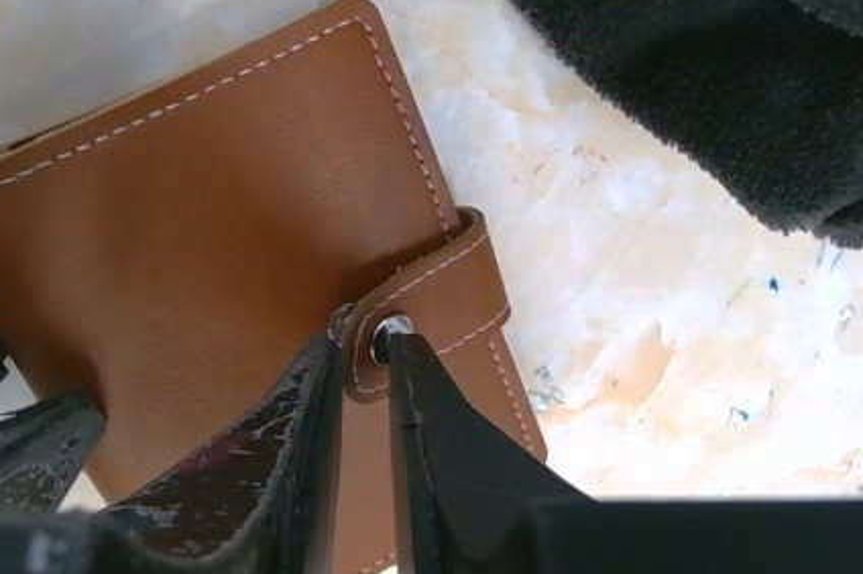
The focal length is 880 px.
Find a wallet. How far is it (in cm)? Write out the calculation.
Position in the image: (226, 218)
Edges: (99, 404), (475, 210)
Size in pixels = √((475 − 99)² + (404 − 210)²) = 423 px
Physical size ≈ 7.3 cm
Distance = focal length × physical size / size in pixels = 880 × 7.3 / 423 = 15.2 cm
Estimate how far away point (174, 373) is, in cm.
15.0
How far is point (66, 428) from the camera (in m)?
0.135
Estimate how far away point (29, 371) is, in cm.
14.5
